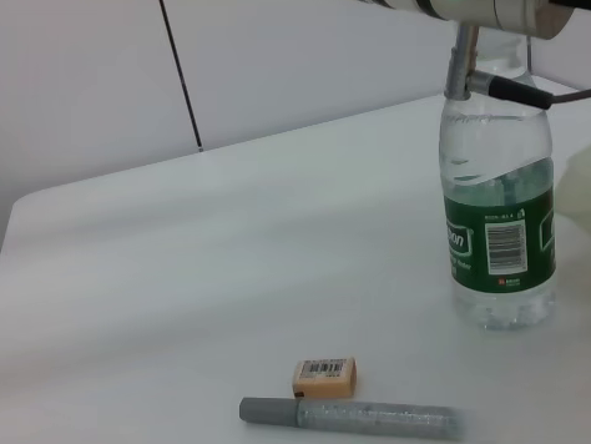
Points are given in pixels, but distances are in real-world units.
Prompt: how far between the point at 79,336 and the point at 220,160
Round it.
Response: 33cm

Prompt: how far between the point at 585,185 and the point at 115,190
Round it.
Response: 47cm

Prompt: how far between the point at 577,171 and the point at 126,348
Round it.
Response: 31cm

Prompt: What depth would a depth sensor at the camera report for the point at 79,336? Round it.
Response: 51cm

